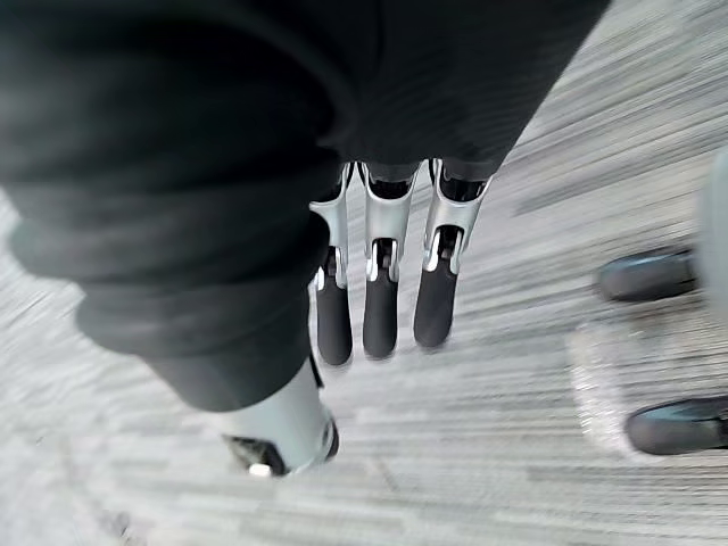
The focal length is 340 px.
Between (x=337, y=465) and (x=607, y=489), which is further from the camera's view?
(x=337, y=465)

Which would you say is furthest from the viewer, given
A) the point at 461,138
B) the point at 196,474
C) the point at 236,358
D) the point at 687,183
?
the point at 196,474

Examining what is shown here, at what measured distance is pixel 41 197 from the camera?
45mm

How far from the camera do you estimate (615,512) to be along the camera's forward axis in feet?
1.73

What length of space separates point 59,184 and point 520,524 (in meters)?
0.77

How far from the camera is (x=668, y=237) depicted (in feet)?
1.56

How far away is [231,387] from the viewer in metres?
0.07

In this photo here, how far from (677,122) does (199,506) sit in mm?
1463

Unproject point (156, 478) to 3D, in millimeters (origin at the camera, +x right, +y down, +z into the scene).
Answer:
(-718, 690, 1249)

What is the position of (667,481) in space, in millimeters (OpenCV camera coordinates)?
(452, 283, 497)

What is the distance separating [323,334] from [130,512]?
5.745 ft

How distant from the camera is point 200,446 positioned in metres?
1.09

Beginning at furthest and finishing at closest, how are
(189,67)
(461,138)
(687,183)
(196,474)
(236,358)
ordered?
(196,474), (687,183), (461,138), (236,358), (189,67)

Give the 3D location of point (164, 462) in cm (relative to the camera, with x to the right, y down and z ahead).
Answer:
(-67.0, 61.5, 121.5)

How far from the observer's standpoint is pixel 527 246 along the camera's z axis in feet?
1.89

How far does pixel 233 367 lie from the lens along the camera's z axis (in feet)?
0.22

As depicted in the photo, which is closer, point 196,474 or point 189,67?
point 189,67

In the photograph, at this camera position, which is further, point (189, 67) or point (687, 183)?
point (687, 183)

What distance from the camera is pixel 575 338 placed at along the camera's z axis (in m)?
0.55

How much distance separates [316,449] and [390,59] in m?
0.09

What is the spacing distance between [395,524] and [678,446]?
52.4cm

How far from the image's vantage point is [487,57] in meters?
0.07

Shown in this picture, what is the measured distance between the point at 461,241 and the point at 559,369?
0.54 m
